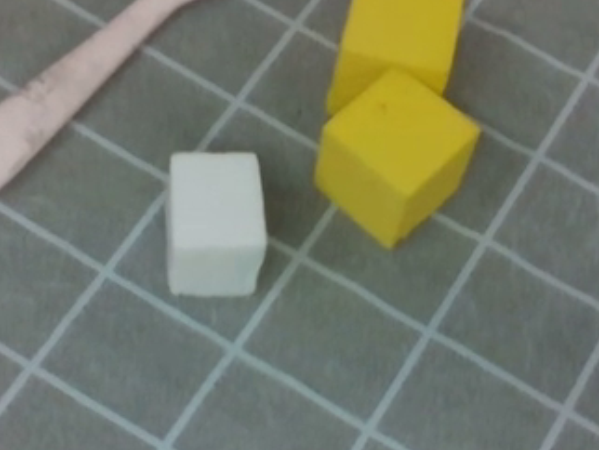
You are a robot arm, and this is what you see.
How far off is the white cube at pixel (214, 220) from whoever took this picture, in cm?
33.4 centimeters.
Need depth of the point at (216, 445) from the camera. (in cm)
33.8 centimeters.
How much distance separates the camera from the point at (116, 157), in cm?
38.3 centimeters.
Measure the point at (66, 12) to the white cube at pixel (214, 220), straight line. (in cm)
12.0 centimeters.
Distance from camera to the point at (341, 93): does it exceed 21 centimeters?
Yes.
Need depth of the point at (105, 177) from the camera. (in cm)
37.9 centimeters.
